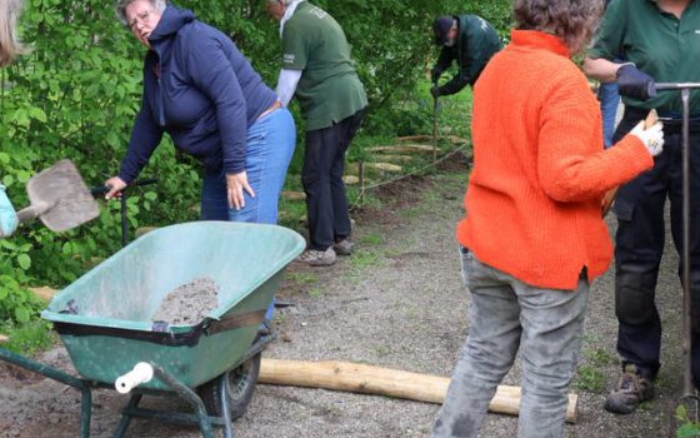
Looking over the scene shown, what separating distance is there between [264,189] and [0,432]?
64.5 inches

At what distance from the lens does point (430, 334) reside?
5558mm

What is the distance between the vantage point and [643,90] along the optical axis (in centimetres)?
356

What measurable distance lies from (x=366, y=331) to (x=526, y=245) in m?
2.54

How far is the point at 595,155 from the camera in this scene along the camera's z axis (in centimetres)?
307

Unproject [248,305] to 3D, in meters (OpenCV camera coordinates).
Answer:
(-0.36, 0.31, 3.79)

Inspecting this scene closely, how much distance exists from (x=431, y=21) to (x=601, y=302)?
516 cm

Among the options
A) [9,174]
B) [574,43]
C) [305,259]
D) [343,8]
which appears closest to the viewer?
[574,43]

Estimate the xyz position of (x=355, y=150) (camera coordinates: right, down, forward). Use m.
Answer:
(0.05, -0.62, 9.73)

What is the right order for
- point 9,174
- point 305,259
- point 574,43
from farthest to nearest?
point 305,259
point 9,174
point 574,43

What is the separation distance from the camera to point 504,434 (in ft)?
13.7

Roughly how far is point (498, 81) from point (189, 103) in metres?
1.94

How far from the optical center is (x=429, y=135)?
1192 centimetres

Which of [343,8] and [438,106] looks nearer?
[343,8]

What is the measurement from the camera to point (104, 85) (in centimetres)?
571

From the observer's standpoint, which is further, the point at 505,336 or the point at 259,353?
the point at 259,353

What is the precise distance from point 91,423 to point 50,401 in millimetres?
326

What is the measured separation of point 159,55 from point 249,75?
20.7 inches

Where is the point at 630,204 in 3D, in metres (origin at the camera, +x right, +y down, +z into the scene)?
(1.08, -0.06, 4.18)

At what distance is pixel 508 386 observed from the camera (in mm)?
4577

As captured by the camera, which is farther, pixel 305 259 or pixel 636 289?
pixel 305 259

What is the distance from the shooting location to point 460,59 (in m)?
8.29

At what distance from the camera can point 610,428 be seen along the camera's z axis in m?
4.20
